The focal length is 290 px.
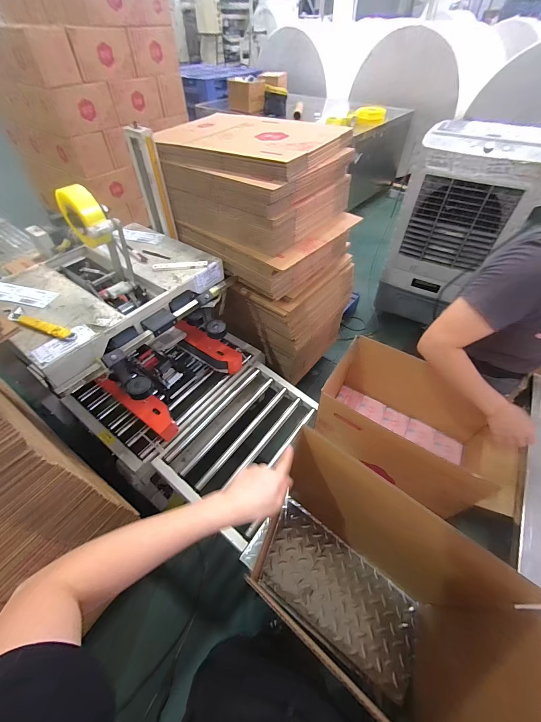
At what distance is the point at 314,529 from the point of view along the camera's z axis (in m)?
0.921

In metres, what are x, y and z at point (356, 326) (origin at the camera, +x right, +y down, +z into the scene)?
(0.625, -0.252, 2.136)

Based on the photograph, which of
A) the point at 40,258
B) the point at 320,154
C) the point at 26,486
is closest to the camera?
the point at 26,486

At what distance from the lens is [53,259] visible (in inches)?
43.45

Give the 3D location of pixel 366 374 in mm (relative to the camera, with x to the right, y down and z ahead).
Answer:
(332, 47, 1021)

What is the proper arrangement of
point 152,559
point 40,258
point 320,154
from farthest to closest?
1. point 40,258
2. point 320,154
3. point 152,559

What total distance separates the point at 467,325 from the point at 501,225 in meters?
1.249

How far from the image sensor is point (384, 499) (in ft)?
1.832

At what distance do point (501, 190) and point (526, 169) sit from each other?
0.108 m

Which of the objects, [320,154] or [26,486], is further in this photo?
[320,154]

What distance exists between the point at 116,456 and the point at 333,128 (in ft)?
4.944

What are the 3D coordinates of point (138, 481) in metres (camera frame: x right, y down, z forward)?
(-0.454, 0.414, 1.013)

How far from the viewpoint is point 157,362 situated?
1.317m

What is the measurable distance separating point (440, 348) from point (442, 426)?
384mm

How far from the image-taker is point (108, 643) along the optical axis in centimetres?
109.4

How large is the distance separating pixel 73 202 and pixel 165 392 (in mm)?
713

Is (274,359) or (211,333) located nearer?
(211,333)

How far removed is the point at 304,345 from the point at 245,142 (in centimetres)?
83.0

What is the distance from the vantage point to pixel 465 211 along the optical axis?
1521 mm

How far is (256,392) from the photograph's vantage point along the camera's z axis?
1238mm

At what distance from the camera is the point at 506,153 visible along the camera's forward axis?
1.313 meters

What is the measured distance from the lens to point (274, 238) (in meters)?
0.990
